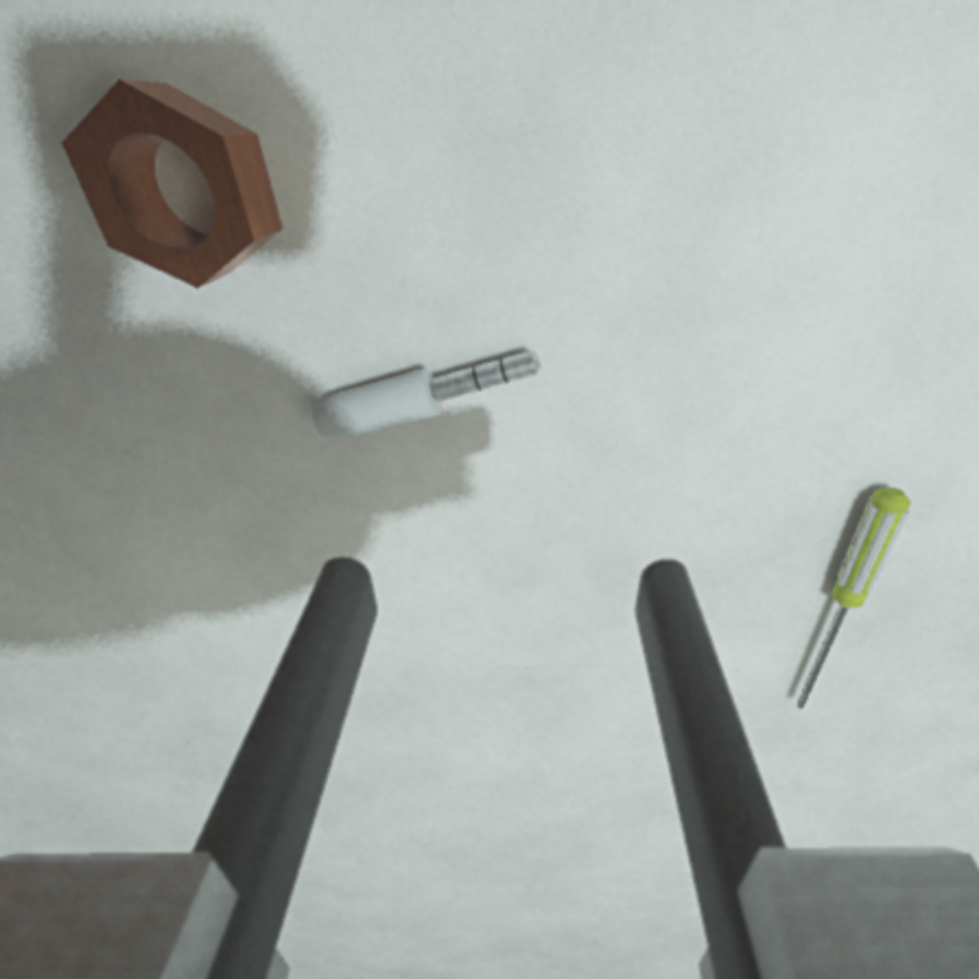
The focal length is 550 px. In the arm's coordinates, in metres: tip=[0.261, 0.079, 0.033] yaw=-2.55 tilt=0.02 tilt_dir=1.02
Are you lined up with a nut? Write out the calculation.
Nut: pixel (138, 197)
Where the gripper would land: (520, 384)
Error right in the image ≈ -0.083 m
Error up in the image ≈ 0.045 m
Image right, in the arm's axes = (cos(yaw), sin(yaw)) = (cos(-2.55), sin(-2.55)) = (-0.830, -0.558)
Image up, in the arm's axes = (-sin(yaw), cos(yaw)) = (0.558, -0.830)
Move = error right × image right + error up × image up = -0.083 × (-0.830, -0.558) + 0.045 × (0.558, -0.830) = (0.094, 0.009) m
Goal = tip + move = (0.261, 0.079) + (0.094, 0.009) = (0.355, 0.088) m
Length of the move = √(0.094² + 0.009²) = 0.094 m
Lined up (within 0.02 m)? 0.094 ≥ 0.02, so no
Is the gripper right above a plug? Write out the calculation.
Plug: pixel (414, 396)
Where the gripper would land: (520, 384)
Error right in the image ≈ -0.027 m
Error up in the image ≈ 0.001 m
Image right, in the arm's axes = (cos(yaw), sin(yaw)) = (cos(-2.55), sin(-2.55)) = (-0.830, -0.558)
Image up, in the arm's axes = (-sin(yaw), cos(yaw)) = (0.558, -0.830)
Move = error right × image right + error up × image up = -0.027 × (-0.830, -0.558) + 0.001 × (0.558, -0.830) = (0.023, 0.014) m
Goal = tip + move = (0.261, 0.079) + (0.023, 0.014) = (0.284, 0.093) m
Length of the move = √(0.023² + 0.014²) = 0.027 m
Lined up (within 0.02 m)? 0.027 ≥ 0.02, so no
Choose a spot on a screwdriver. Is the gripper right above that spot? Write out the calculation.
Screwdriver: pixel (862, 567)
Where the gripper would land: (520, 384)
Error right in the image ≈ 0.113 m
Error up in the image ≈ -0.056 m
Image right, in the arm's axes = (cos(yaw), sin(yaw)) = (cos(-2.55), sin(-2.55)) = (-0.830, -0.558)
Image up, in the arm's axes = (-sin(yaw), cos(yaw)) = (0.558, -0.830)
Move = error right × image right + error up × image up = 0.113 × (-0.830, -0.558) + (-0.056) × (0.558, -0.830) = (-0.125, -0.017) m
Goal = tip + move = (0.261, 0.079) + (-0.125, -0.017) = (0.136, 0.062) m
Length of the move = √((-0.125)² + (-0.017)²) = 0.126 m
Lined up (within 0.02 m)? 0.126 ≥ 0.02, so no
